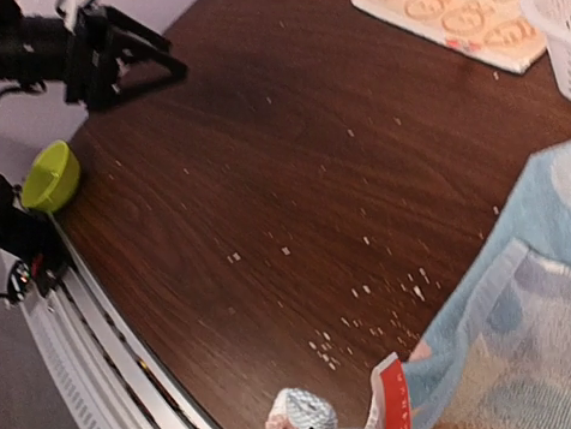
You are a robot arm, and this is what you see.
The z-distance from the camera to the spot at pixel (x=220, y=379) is 33 cm.
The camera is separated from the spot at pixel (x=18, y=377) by 43 cm.
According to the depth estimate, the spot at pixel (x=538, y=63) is 33 cm from the camera.
